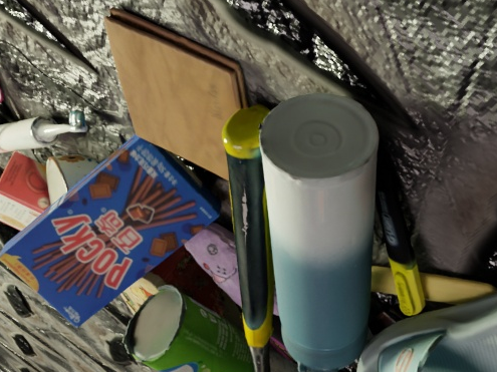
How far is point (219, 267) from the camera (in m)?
0.744
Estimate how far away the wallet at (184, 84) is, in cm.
59.9
